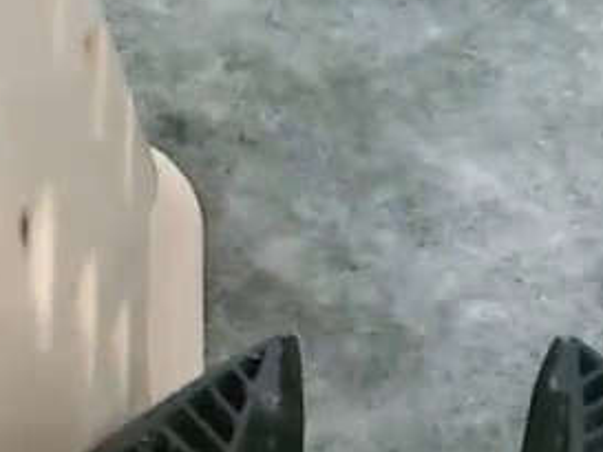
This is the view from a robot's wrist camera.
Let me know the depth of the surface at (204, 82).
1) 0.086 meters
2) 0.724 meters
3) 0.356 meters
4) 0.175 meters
4
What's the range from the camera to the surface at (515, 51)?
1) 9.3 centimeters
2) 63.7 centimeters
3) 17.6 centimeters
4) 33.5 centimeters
3
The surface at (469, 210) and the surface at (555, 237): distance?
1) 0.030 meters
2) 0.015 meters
2
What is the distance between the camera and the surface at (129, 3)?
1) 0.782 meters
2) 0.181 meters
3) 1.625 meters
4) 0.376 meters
2
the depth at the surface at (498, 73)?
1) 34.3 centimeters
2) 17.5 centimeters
2
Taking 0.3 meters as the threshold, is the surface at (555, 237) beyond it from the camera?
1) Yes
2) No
2
